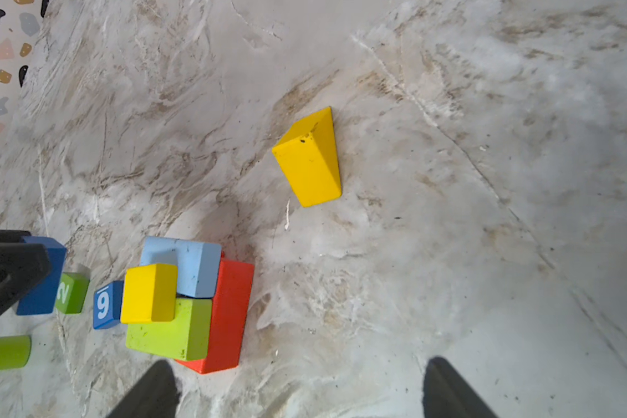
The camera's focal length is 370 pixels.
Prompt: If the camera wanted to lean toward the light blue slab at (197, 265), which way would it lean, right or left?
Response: left

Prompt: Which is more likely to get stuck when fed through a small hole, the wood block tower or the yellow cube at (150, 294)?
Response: the wood block tower

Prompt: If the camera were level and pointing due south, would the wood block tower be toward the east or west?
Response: east

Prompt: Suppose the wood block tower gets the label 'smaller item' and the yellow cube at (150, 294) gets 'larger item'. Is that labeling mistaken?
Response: yes

